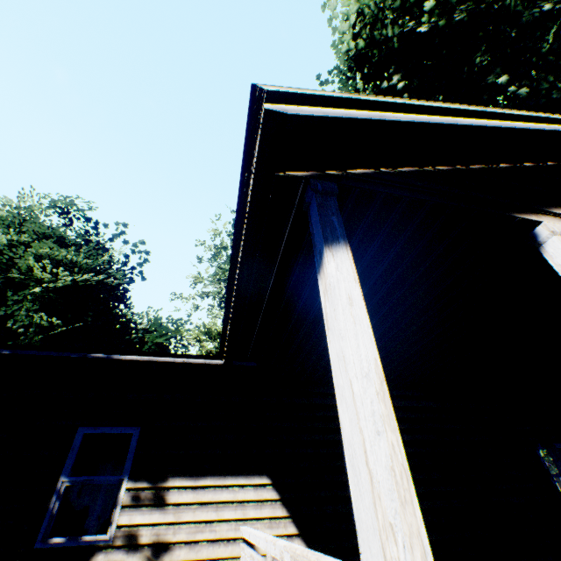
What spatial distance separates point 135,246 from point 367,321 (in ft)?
138

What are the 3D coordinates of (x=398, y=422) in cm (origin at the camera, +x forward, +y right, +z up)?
(637, 268, -324)

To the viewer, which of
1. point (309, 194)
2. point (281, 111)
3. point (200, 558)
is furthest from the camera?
point (200, 558)

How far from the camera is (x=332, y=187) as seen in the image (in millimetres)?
2387

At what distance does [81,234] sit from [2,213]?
7307mm

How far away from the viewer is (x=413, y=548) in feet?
3.29

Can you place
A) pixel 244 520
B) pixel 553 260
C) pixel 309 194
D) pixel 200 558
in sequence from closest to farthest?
pixel 309 194 → pixel 553 260 → pixel 200 558 → pixel 244 520

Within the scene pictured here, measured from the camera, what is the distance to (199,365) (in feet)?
16.7

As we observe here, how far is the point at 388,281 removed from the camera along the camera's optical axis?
3568 millimetres

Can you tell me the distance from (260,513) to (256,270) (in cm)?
444

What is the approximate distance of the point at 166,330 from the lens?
33594 mm

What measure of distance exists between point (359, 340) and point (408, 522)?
74cm

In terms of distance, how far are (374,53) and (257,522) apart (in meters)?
12.7

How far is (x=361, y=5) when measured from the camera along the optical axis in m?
8.10

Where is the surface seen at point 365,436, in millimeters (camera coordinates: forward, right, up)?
(1204, 367, -672)

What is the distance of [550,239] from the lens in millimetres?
2820

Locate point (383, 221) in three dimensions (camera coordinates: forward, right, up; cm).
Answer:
(279, 103, 59)

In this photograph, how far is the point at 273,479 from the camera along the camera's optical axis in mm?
5199

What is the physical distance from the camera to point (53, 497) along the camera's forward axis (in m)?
4.42

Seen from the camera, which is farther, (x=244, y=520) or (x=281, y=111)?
(x=244, y=520)

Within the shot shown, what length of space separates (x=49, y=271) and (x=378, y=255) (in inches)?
1281

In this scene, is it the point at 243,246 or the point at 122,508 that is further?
the point at 122,508

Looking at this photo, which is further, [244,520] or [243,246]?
[244,520]
